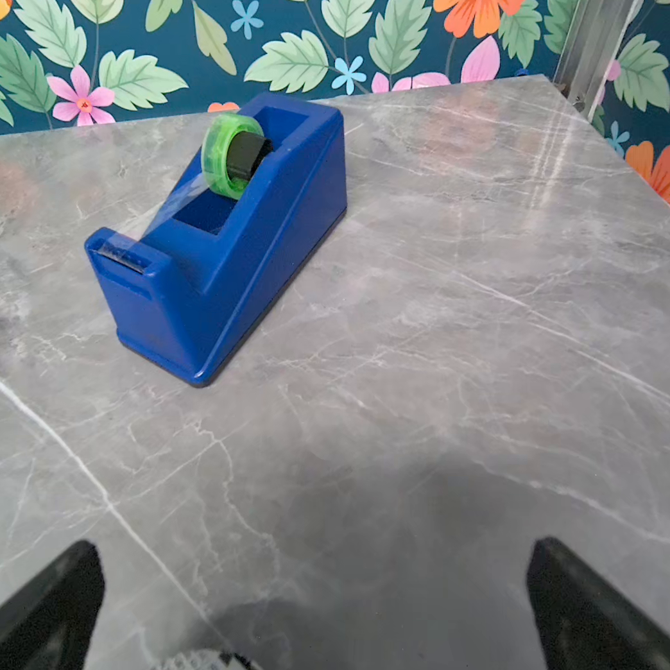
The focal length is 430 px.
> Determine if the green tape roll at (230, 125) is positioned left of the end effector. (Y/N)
Y.
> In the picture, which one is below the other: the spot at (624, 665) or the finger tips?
The spot at (624, 665).
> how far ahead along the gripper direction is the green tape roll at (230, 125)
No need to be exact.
16 centimetres.
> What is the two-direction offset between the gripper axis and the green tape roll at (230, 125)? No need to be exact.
4 centimetres to the left, 7 centimetres up.
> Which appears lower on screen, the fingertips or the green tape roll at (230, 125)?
The fingertips.
